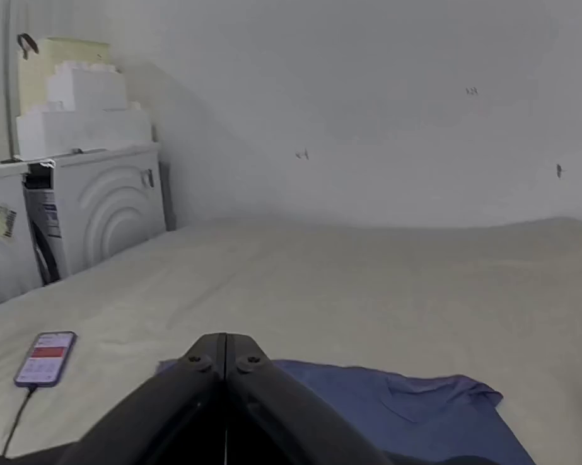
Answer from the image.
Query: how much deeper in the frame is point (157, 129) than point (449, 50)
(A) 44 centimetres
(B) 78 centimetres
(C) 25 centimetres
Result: (A)
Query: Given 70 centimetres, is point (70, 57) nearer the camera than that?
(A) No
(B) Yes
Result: (A)
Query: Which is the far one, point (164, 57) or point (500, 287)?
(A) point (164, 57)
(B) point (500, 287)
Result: (A)
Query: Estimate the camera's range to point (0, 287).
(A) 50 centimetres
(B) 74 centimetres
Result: (B)
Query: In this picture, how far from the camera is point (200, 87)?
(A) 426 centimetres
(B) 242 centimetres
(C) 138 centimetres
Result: (C)
